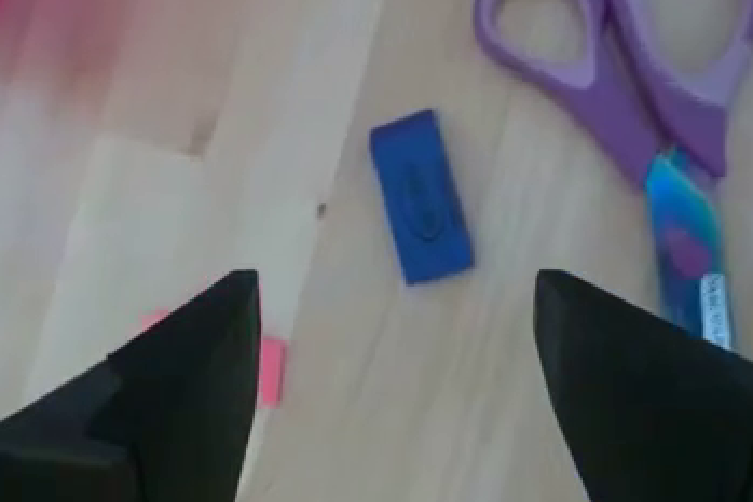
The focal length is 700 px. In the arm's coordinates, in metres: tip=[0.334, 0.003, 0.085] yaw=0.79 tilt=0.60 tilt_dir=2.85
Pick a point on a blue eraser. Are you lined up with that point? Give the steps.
Blue eraser: pixel (415, 184)
Spot straight below the gripper: (477, 303)
Error right in the picture ≈ -0.015 m
Error up in the picture ≈ 0.034 m
Picture right, in the arm's axes = (cos(yaw), sin(yaw)) = (cos(0.79), sin(0.79)) = (0.704, 0.710)
Picture up, in the arm's axes = (-sin(yaw), cos(yaw)) = (-0.710, 0.704)
Move = error right × picture right + error up × picture up = -0.015 × (0.704, 0.710) + 0.034 × (-0.710, 0.704) = (-0.035, 0.013) m
New position = tip + move = (0.334, 0.003) + (-0.035, 0.013) = (0.299, 0.016) m
Length of the move = √((-0.035)² + 0.013²) = 0.037 m
Lined up (within 0.02 m)? 0.037 ≥ 0.02, so no
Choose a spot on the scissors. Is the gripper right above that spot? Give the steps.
Scissors: pixel (650, 108)
Spot straight below the gripper: (477, 303)
Error right in the picture ≈ 0.048 m
Error up in the picture ≈ 0.051 m
Picture right, in the arm's axes = (cos(yaw), sin(yaw)) = (cos(0.79), sin(0.79)) = (0.704, 0.710)
Picture up, in the arm's axes = (-sin(yaw), cos(yaw)) = (-0.710, 0.704)
Move = error right × picture right + error up × picture up = 0.048 × (0.704, 0.710) + 0.051 × (-0.710, 0.704) = (-0.002, 0.070) m
New position = tip + move = (0.334, 0.003) + (-0.002, 0.070) = (0.332, 0.073) m
Length of the move = √((-0.002)² + 0.070²) = 0.070 m
Lined up (within 0.02 m)? 0.070 ≥ 0.02, so no
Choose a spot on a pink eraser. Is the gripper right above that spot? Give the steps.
Pink eraser: pixel (277, 384)
Spot straight below the gripper: (477, 303)
Error right in the picture ≈ -0.062 m
Error up in the picture ≈ -0.024 m
Picture right, in the arm's axes = (cos(yaw), sin(yaw)) = (cos(0.79), sin(0.79)) = (0.704, 0.710)
Picture up, in the arm's axes = (-sin(yaw), cos(yaw)) = (-0.710, 0.704)
Move = error right × picture right + error up × picture up = -0.062 × (0.704, 0.710) + (-0.024) × (-0.710, 0.704) = (-0.027, -0.061) m
New position = tip + move = (0.334, 0.003) + (-0.027, -0.061) = (0.307, -0.058) m
Length of the move = √((-0.027)² + (-0.061)²) = 0.067 m
Lined up (within 0.02 m)? 0.067 ≥ 0.02, so no
